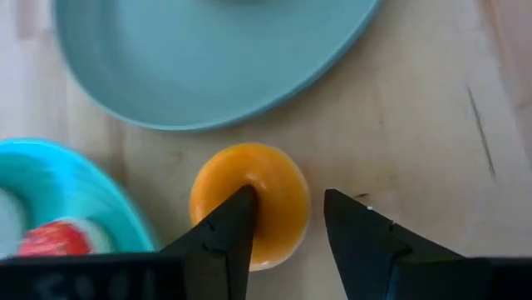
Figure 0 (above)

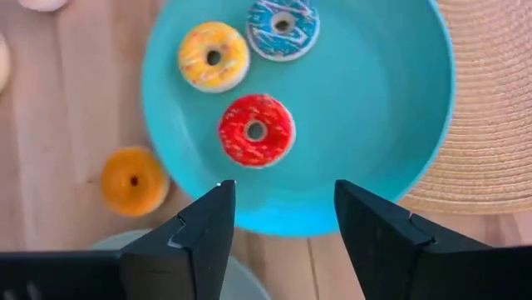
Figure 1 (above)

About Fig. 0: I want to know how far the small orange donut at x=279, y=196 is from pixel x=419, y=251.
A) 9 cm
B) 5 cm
B)

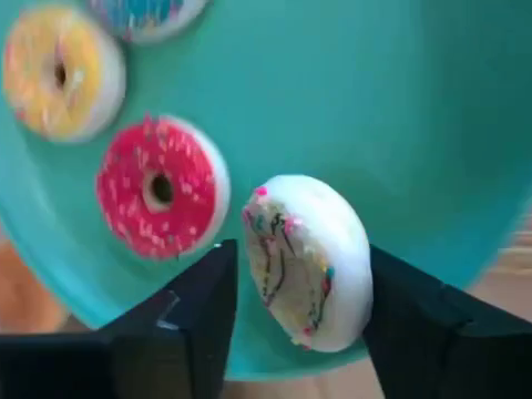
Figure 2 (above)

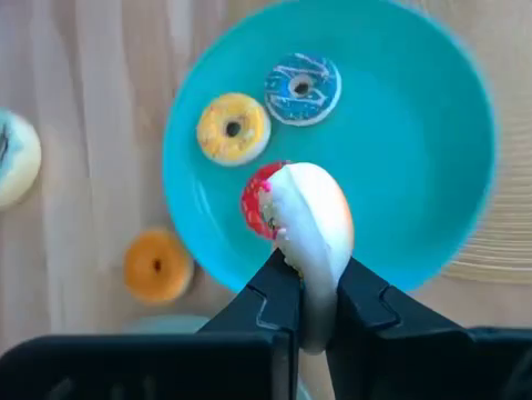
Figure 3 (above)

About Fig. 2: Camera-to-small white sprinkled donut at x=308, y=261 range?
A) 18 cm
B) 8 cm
B)

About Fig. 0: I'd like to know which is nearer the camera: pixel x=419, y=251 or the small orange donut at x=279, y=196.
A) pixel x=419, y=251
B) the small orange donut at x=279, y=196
A)

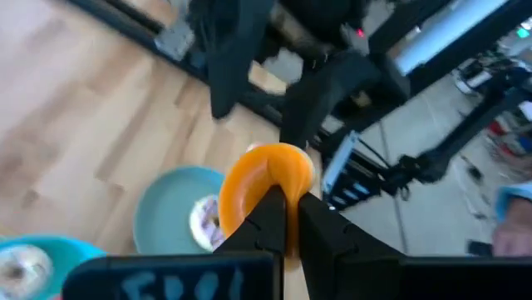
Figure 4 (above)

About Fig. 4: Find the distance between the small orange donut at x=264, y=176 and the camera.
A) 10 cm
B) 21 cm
A)

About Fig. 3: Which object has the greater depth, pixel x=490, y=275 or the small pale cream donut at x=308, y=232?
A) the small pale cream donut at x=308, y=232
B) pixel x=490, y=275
B)

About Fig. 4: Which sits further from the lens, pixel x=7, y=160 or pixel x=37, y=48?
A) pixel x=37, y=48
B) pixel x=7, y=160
A)

